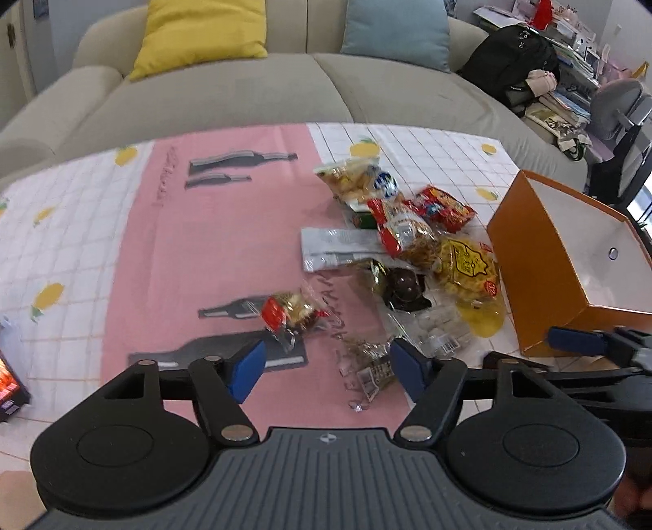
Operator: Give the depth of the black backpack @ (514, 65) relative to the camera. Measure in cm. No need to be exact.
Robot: About 79 centimetres from the camera.
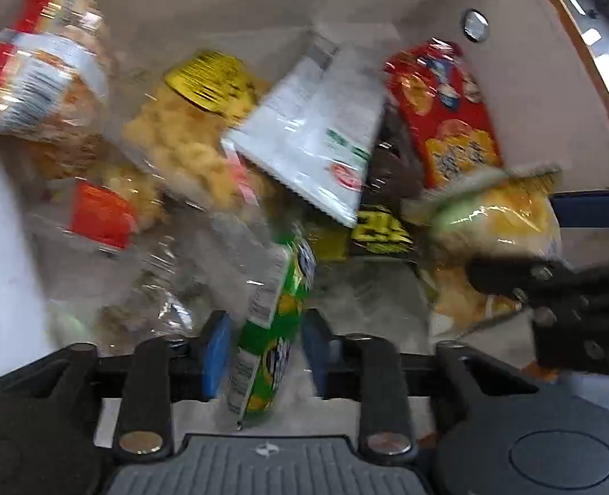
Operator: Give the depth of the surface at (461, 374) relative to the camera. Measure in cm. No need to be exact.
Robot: About 8 centimetres from the camera.
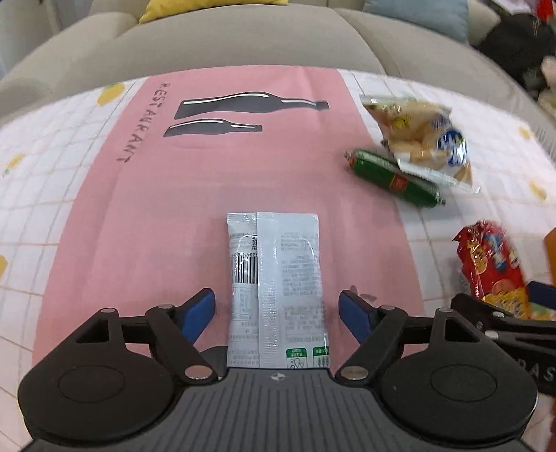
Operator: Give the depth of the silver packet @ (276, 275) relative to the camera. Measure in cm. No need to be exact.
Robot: About 17 centimetres from the camera.
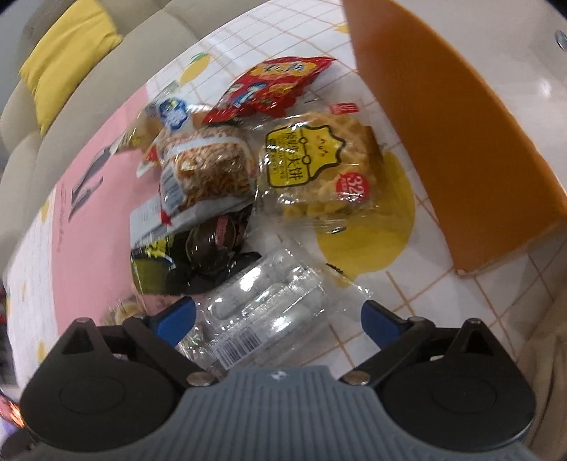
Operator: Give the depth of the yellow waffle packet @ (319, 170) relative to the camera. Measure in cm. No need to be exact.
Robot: About 16 centimetres from the camera.
